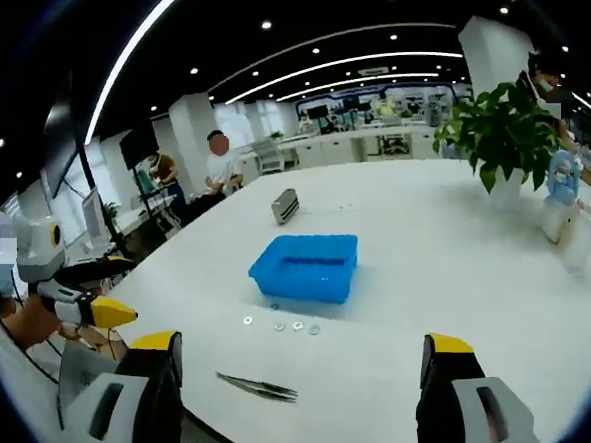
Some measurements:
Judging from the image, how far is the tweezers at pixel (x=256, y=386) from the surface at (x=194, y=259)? roughly 40.7 centimeters
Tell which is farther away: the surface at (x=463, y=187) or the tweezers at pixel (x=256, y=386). the surface at (x=463, y=187)
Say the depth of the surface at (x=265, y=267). roughly 37.2 centimeters
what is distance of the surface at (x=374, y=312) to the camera roughly 27.4 centimeters
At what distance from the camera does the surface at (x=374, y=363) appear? roughly 20.2 centimeters
